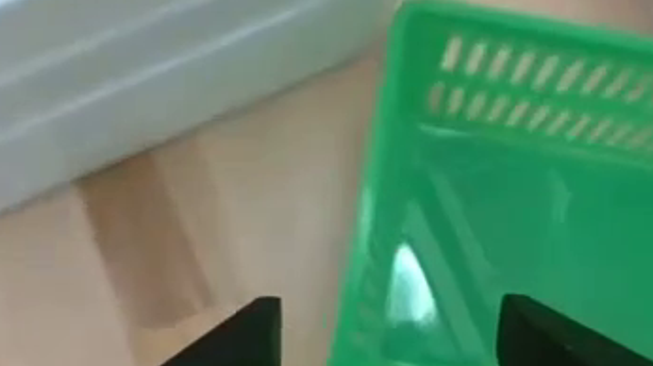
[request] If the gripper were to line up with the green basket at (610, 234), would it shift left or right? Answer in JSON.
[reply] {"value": "right"}
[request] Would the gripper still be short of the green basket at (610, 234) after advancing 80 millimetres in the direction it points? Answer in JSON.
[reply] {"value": true}
